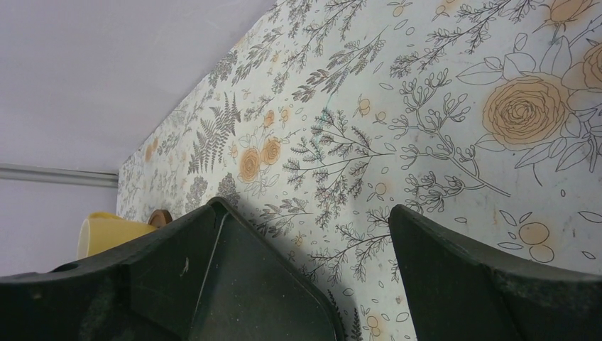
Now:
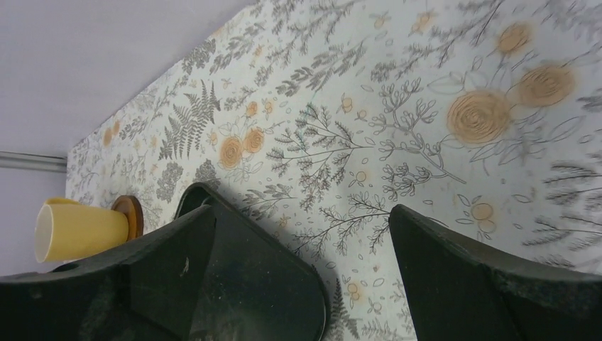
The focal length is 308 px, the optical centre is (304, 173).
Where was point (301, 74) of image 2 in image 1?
[316, 77]
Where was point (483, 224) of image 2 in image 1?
[537, 250]
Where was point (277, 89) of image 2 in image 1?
[293, 95]
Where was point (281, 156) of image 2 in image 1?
[297, 167]
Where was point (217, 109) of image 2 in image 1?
[238, 120]
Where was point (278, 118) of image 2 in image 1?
[294, 127]
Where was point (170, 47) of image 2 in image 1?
[196, 62]
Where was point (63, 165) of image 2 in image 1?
[116, 181]
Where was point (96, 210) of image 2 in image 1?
[133, 224]
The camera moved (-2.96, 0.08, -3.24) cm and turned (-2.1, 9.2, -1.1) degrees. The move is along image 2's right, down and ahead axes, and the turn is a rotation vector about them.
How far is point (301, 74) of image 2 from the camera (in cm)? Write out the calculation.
Same point in image 1: (316, 77)
Lens distortion: small
Without the rotation = (316, 77) rotated by (2.1, -9.2, 1.1) degrees = (268, 64)
Disparity in x = 268 - 301 = -33 px
Pixels from centre = 268 - 304 = -36 px
Depth = (focal length · move right - pixels from centre · move ahead) / disparity = (308 · (-2.96) - (-36) · (-3.24)) / (-33) = (-911.68 - 116.64) / (-33) = -1028.32 / (-33) = 31.2 cm
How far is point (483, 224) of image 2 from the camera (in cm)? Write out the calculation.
Same point in image 1: (537, 250)
Lens distortion: small
Without the rotation = (537, 250) rotated by (2.1, -9.2, 1.1) degrees = (464, 235)
Disparity in x = 464 - 483 = -19 px
Pixels from centre = 464 - 304 = 160 px
Depth = (focal length · move right - pixels from centre · move ahead) / disparity = (308 · (-2.96) - 160 · (-3.24)) / (-19) = (-911.68 - (-518.4)) / (-19) = -393.28 / (-19) = 20.7 cm
